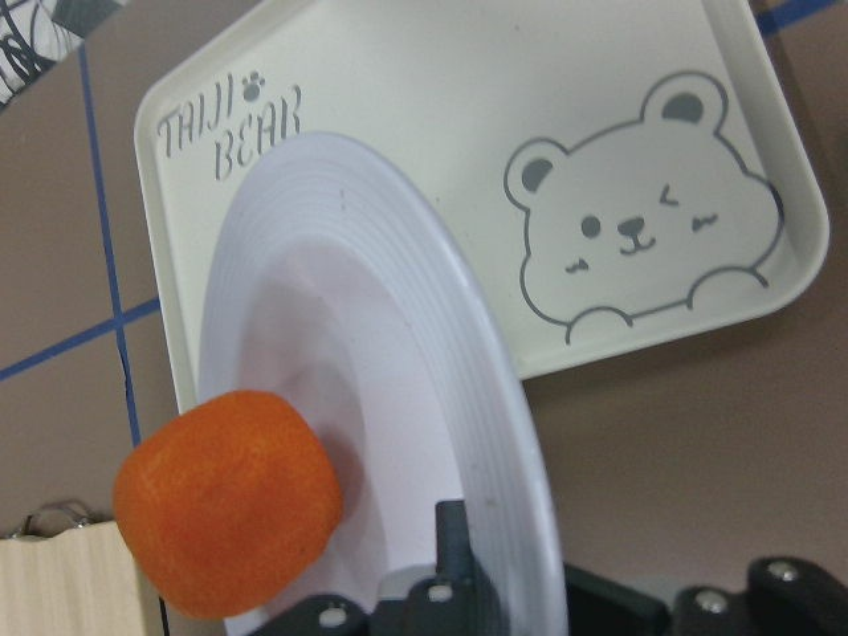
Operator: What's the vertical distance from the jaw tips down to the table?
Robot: The drop is 13.9 cm.
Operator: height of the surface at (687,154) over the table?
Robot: It's 0.0 cm up.
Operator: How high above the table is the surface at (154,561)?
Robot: Its height is 16.3 cm.
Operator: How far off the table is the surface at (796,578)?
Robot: Its height is 16.1 cm.
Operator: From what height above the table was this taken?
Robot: It's 28.5 cm up.
